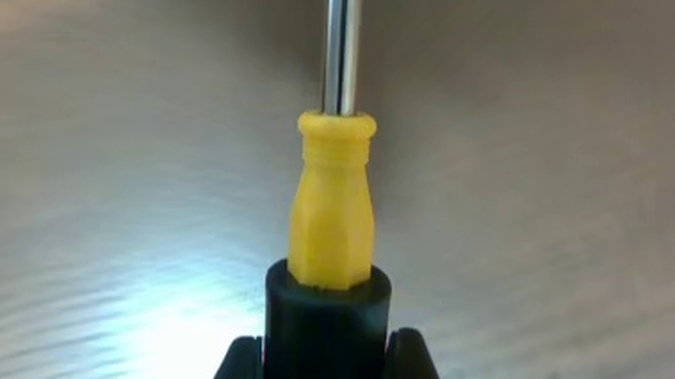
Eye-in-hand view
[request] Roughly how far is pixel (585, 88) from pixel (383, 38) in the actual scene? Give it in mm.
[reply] 64 mm
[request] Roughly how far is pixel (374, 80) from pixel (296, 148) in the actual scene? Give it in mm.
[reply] 33 mm
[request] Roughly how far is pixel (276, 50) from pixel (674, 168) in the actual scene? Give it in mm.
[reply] 129 mm
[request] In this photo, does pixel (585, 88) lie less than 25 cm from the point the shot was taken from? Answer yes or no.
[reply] yes
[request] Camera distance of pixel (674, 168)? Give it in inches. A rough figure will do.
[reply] 8 in
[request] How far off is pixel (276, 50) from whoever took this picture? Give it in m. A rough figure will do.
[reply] 0.18 m
